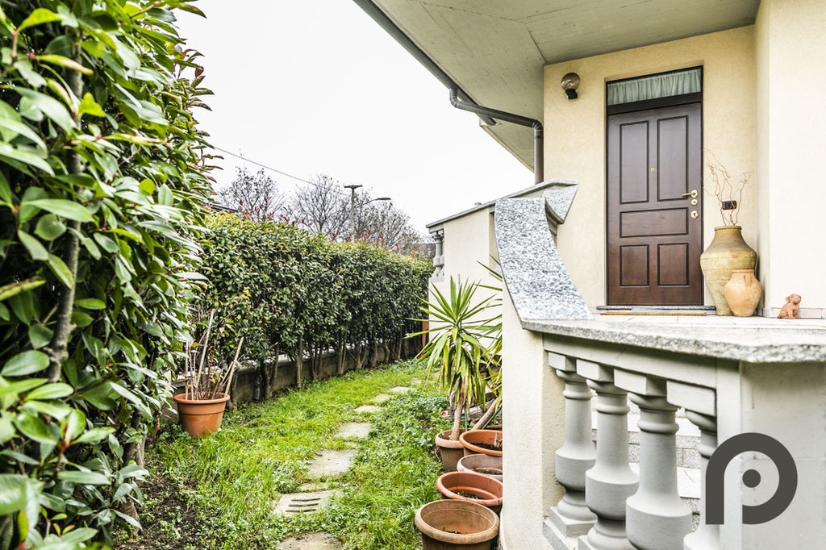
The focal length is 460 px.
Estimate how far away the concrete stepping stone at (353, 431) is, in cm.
468.4
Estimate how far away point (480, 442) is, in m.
3.422
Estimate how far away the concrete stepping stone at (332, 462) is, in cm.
382.6
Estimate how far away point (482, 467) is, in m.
3.152
